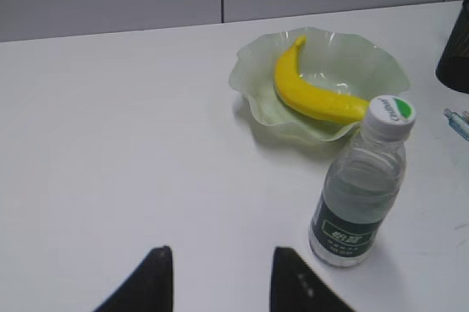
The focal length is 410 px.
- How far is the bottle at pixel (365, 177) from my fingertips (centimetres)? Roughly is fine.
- 21 centimetres
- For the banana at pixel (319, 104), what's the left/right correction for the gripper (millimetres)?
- Right 121 millimetres
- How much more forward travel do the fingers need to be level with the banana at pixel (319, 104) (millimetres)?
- 383 millimetres
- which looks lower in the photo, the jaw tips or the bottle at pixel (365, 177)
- The jaw tips
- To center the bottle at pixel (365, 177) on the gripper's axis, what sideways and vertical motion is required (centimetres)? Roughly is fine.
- Right 11 centimetres and down 4 centimetres
